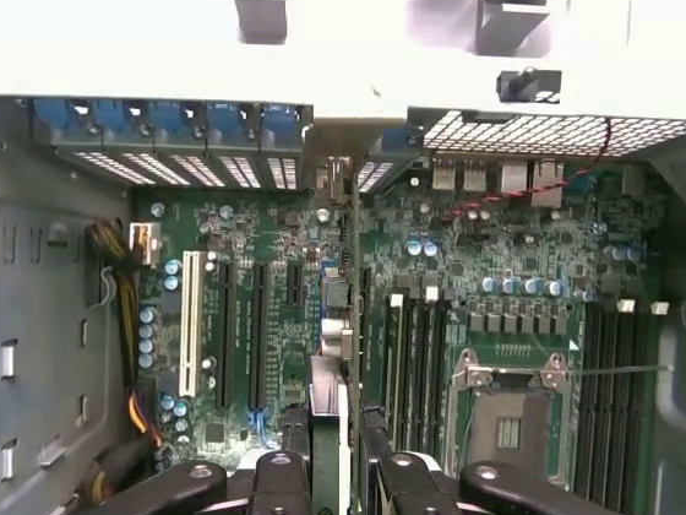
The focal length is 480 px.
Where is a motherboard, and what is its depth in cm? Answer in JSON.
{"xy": [494, 294], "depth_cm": 29.5}
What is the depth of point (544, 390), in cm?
29.5
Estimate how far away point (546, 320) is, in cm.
28.9
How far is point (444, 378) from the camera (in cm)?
29.6
